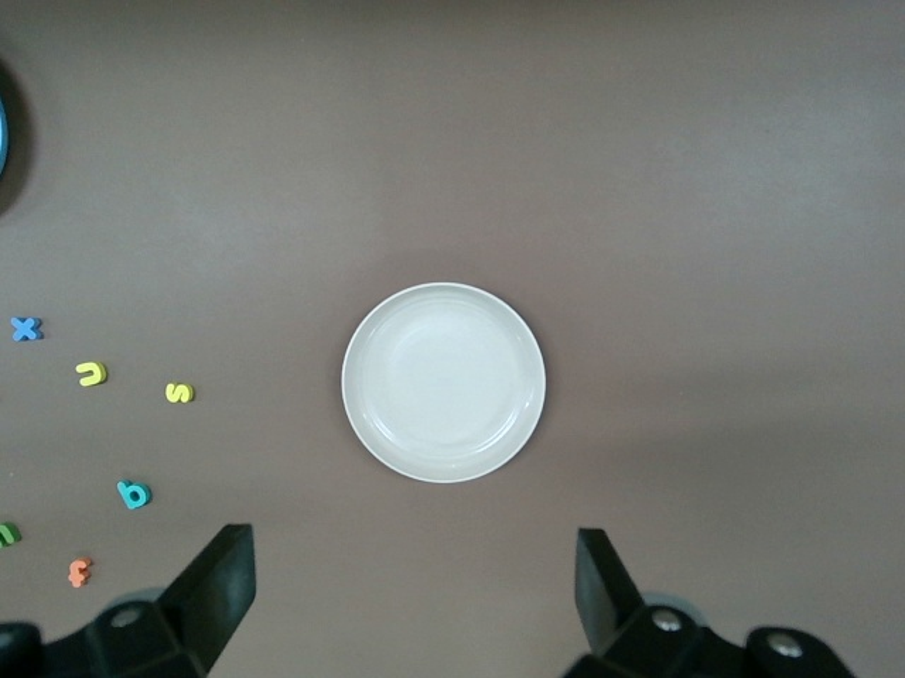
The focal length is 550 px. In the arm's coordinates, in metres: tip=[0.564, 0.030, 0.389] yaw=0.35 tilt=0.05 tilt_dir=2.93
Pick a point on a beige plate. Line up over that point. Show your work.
Beige plate: at (441, 383)
Going straight down, the gripper lands at: (457, 366)
Gap right in the image ≈ -0.017 m
Gap up in the image ≈ -0.017 m
Image right, in the arm's axes = (cos(yaw), sin(yaw)) = (cos(0.35), sin(0.35)) = (0.939, 0.343)
Image up, in the arm's axes = (-sin(yaw), cos(yaw)) = (-0.343, 0.939)
Move = gap right × image right + gap up × image up = -0.017 × (0.939, 0.343) + (-0.017) × (-0.343, 0.939) = (-0.010, -0.022) m
Target = tip + move = (0.564, 0.030) + (-0.010, -0.022) = (0.554, 0.008) m
Distance to move = √((-0.010)² + (-0.022)²) = 0.024 m
Lined up before the move (within 0.02 m)? 0.024 ≥ 0.02, so no
